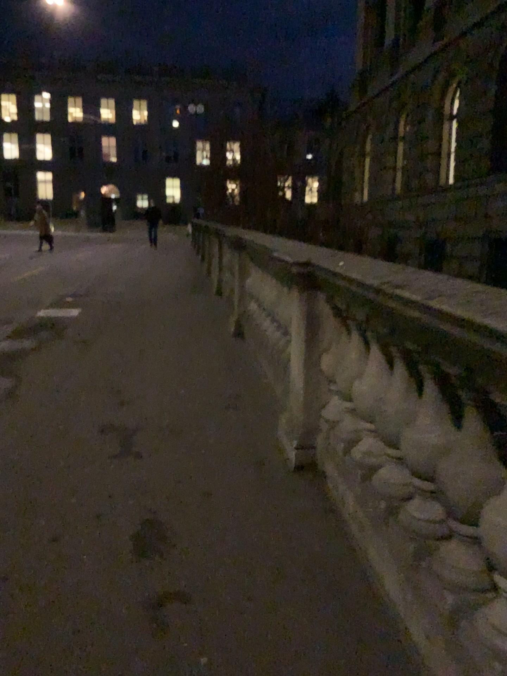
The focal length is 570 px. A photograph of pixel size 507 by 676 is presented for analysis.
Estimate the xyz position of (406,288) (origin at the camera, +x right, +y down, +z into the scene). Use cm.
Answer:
(45, -12, 164)

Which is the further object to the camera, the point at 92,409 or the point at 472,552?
the point at 92,409

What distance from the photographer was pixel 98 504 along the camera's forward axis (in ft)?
8.23

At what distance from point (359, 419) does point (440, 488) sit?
937 millimetres

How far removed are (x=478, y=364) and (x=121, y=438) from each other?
2.35m

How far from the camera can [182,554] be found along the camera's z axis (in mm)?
2139

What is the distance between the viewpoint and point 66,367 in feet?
15.2

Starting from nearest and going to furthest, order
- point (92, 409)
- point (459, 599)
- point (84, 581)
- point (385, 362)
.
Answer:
point (459, 599) → point (84, 581) → point (385, 362) → point (92, 409)

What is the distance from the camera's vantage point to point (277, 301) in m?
4.69

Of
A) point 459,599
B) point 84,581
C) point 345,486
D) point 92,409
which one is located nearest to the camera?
point 459,599

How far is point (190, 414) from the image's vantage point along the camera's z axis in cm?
361

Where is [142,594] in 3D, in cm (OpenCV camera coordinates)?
(-37, 89, 192)

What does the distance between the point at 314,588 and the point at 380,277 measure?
3.55 ft

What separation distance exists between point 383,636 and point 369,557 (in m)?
0.32

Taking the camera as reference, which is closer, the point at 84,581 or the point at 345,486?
the point at 84,581

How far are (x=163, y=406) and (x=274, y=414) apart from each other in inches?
29.1

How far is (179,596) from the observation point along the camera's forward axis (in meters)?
1.90

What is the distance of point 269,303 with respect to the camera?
15.8 feet

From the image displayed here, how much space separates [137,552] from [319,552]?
69 cm

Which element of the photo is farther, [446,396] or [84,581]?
[84,581]

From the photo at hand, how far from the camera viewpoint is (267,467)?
9.37 ft

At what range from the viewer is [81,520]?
7.82 feet

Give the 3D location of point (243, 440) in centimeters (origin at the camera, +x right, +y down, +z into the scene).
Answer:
(-5, 62, 320)
